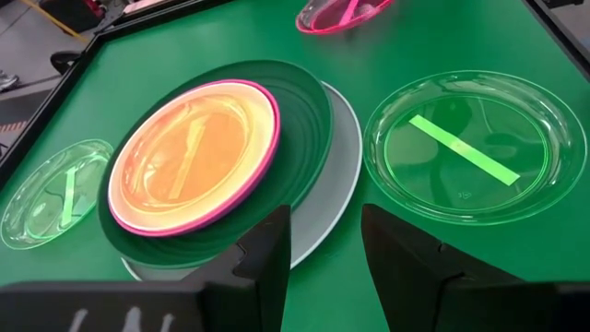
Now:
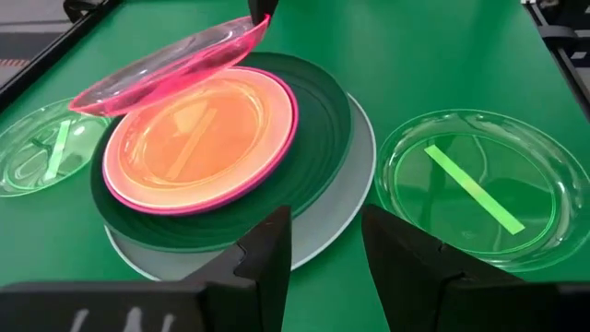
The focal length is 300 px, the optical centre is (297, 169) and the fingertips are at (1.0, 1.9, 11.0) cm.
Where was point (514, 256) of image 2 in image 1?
[511, 206]
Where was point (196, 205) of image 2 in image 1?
[199, 219]
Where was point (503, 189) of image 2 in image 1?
[493, 143]
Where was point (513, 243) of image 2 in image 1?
[509, 195]
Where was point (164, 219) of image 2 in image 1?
[173, 240]
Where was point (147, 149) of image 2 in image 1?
[146, 177]
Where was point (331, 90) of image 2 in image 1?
[308, 84]
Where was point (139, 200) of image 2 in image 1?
[146, 226]
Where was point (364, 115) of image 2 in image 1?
[344, 100]
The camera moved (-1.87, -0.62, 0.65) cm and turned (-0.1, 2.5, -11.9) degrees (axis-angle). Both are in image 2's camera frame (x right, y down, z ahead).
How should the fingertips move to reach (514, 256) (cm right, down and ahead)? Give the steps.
In image 1: (511, 206)
Lens distortion: small
With the camera's turn undone = (511, 206) rotated by (0.1, -2.5, 11.9) degrees = (480, 245)
Shift in x = 480 - 514 = -34 px
Pixels from centre = 480 - 297 = 183 px
Depth = (focal length * move right - pixels from centre * move ahead) / shift = (300 * (-1.87) - 183 * 0.65) / (-34) = (-561 - 118.95) / (-34) = -679.95 / (-34) = 20.0 cm
Right of the camera: about 14.7 cm
Down from the camera: about 5.9 cm
From the fingertips = (right, down, depth) - fingertips = (14.7, 5.9, 20.0) - (1.0, 1.9, 11.0) = (13.7, 4.0, 9.0) cm
Would closing now pinch that exact spot? no
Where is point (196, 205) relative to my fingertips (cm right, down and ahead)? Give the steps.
In image 1: (199, 219)
Lens distortion: small
With the camera's turn undone = (199, 219) rotated by (0.1, -2.5, 11.9) degrees = (176, 196)
Shift in x = 176 - 196 = -20 px
Pixels from centre = 176 - 297 = -121 px
Depth = (focal length * move right - pixels from centre * move ahead) / shift = (300 * (-1.87) - (-121) * 0.65) / (-20) = (-561 - (-78.65)) / (-20) = -482.35 / (-20) = 24.1 cm
Right of the camera = (x - centre x) * depth / focal length = (196 - 297) * 24.1 / 300 = -8.1 cm
Down from the camera = (y - centre y) * depth / focal length = (205 - 169) * 24.1 / 300 = 2.9 cm
From the fingertips = (right, down, depth) - fingertips = (-8.1, 2.9, 24.1) - (1.0, 1.9, 11.0) = (-9.1, 1.0, 13.1) cm
Would closing now pinch that exact spot? no
